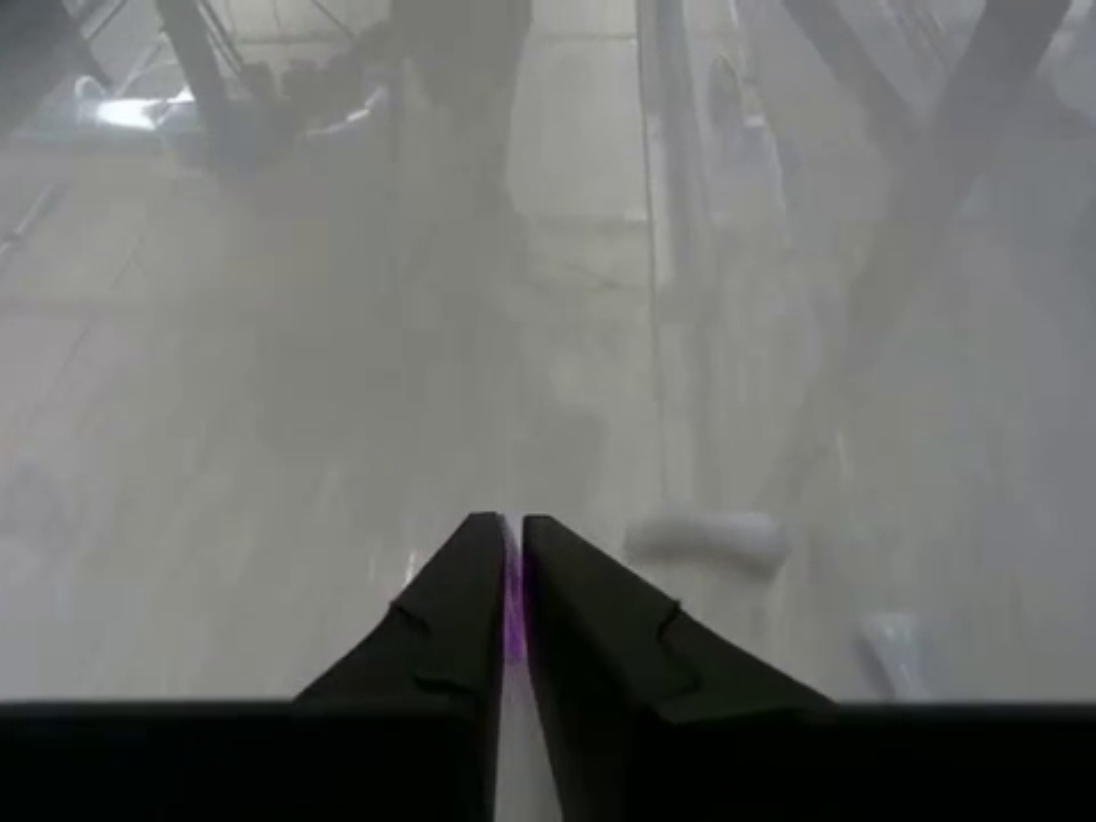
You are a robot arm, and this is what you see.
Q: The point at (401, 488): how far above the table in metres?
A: Approx. 0.000 metres
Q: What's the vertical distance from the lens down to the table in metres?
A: Approx. 0.110 metres
